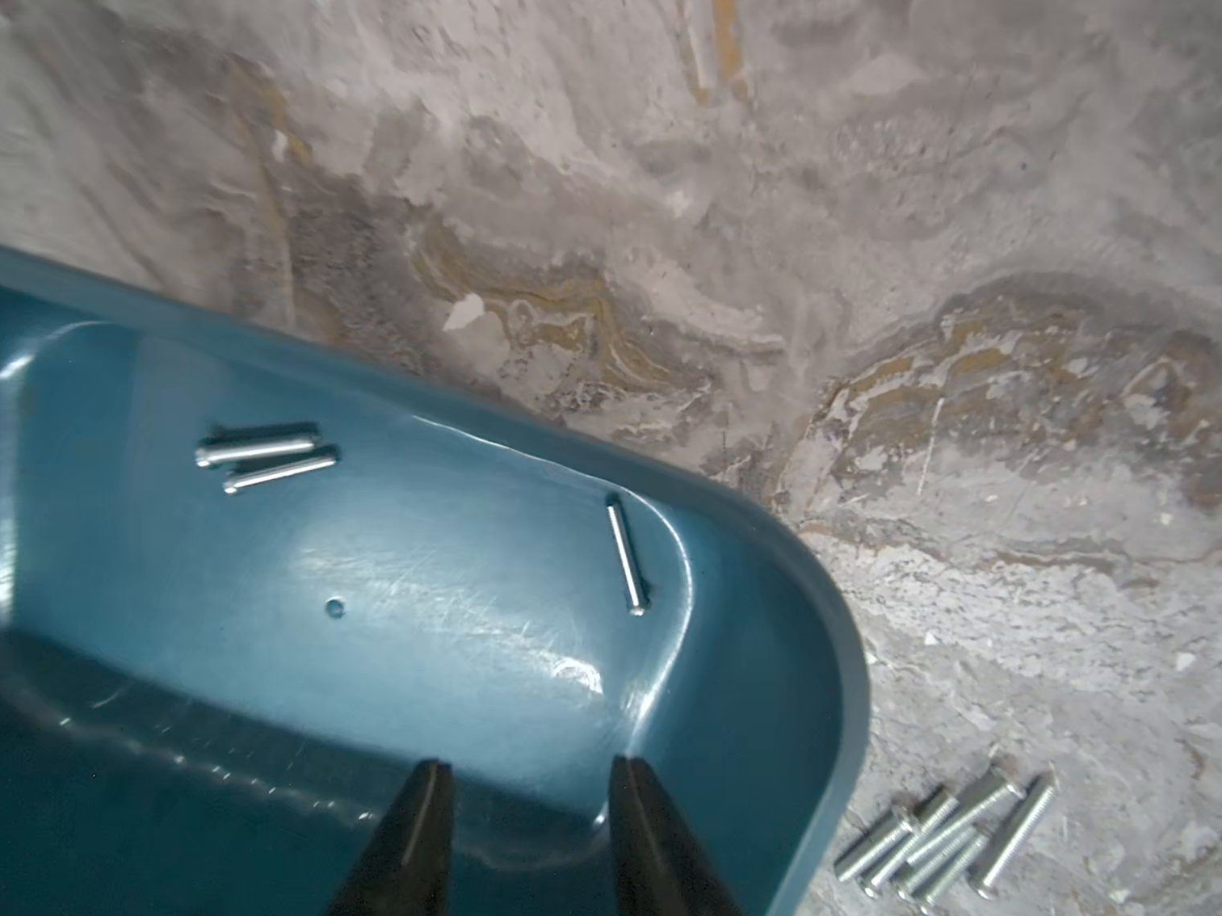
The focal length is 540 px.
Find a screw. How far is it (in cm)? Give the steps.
Pixel: (1022, 822)
Endpoints: (978, 892), (1050, 773)
Size in pixels = √((1050 - 978)² + (892 - 773)²) = 139 px
Real size ≈ 4.7 cm
Distance = focal length · real size / size in pixels = 540 · 4.7 / 139 = 18.3 cm
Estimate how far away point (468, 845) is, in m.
0.184
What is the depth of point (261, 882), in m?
0.162
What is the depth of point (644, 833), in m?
0.080
